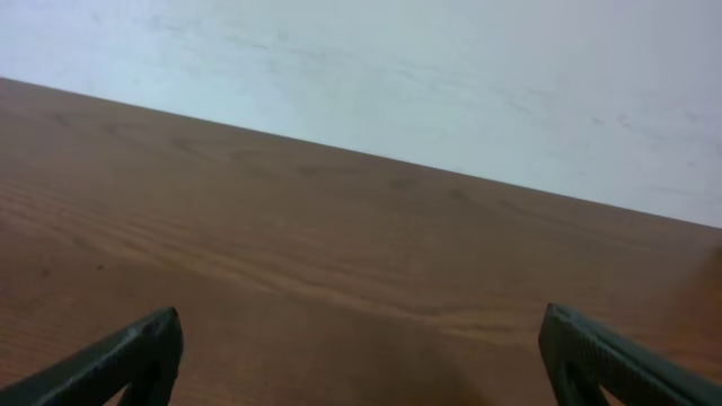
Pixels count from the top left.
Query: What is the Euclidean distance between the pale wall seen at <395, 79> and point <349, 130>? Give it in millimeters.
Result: roughly 109 mm
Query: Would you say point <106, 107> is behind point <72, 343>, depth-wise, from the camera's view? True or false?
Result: true
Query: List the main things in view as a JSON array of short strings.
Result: ["brown wood-grain surface", "pale wall", "left gripper finger", "right gripper finger"]
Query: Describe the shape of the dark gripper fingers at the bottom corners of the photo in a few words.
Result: Long, angular and tapering
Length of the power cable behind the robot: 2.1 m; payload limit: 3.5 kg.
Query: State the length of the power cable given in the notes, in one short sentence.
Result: The power cable is 2.1 m long.
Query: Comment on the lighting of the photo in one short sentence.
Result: The lower brown surface is dimly lit, while the pale area above it is brighter.
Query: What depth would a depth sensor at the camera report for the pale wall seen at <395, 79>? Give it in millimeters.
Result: roughly 553 mm
